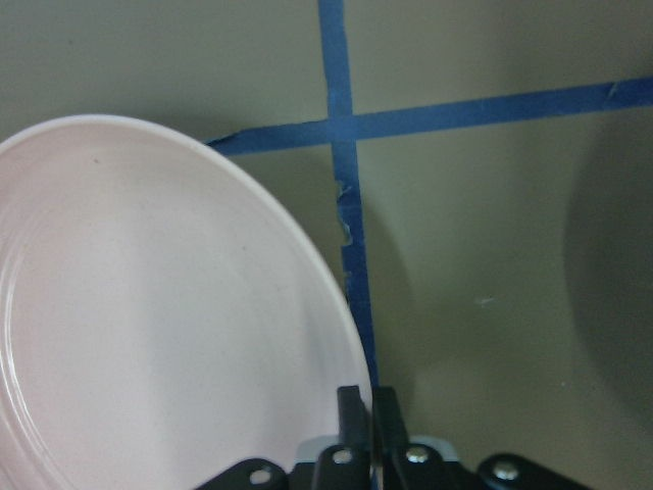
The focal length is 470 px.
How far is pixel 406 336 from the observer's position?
19.7 centimetres

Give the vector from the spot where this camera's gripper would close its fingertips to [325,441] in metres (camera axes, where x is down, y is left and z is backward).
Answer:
(0.012, 0.014, -0.009)

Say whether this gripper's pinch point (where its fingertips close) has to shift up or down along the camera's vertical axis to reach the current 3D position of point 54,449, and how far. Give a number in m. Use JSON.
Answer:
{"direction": "down", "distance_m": 0.029}

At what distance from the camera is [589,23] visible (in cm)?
17.2

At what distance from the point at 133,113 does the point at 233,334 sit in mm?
104

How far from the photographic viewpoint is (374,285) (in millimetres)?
196

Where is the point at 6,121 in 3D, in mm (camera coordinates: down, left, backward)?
(-55, 142, -207)

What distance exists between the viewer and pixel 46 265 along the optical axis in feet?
0.600

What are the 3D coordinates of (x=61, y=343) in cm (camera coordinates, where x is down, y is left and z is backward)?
(3.9, 10.8, -19.0)

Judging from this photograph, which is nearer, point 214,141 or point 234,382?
point 234,382

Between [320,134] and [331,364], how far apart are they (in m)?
0.091

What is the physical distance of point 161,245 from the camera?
16.9 cm

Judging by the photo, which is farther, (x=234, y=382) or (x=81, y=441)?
(x=81, y=441)

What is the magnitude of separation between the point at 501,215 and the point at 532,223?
0.012 meters

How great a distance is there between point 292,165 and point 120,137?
0.066 metres

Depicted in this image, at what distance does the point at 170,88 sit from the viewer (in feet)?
0.640

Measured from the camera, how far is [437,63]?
7.12 inches

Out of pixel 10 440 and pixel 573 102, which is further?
pixel 10 440

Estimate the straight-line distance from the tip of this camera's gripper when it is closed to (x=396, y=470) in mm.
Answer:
52

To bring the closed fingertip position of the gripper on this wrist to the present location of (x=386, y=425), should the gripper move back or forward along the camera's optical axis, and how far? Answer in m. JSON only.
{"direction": "back", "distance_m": 0.029}

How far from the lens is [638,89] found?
0.569 feet

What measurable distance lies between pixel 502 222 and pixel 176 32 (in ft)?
0.497

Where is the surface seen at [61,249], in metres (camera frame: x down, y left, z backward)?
(0.001, 0.101, -0.179)

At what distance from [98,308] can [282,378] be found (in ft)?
0.253

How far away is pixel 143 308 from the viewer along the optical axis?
17.6 centimetres
